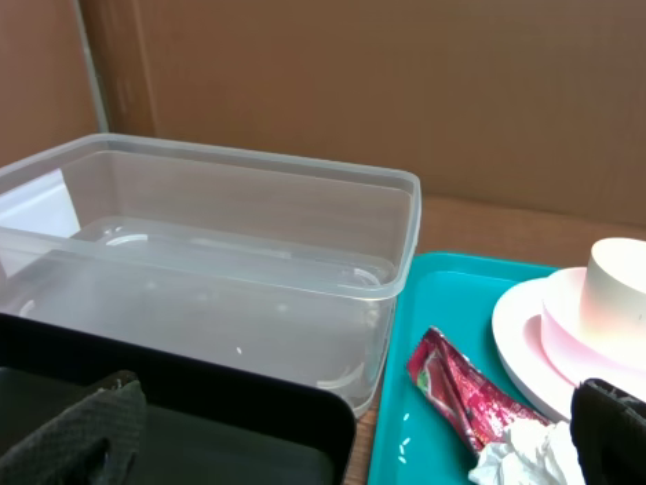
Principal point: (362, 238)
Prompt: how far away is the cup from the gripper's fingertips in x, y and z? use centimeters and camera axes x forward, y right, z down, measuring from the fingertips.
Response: (17.8, 17.6, 0.1)

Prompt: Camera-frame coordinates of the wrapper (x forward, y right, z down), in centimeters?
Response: (27.9, 6.3, 9.4)

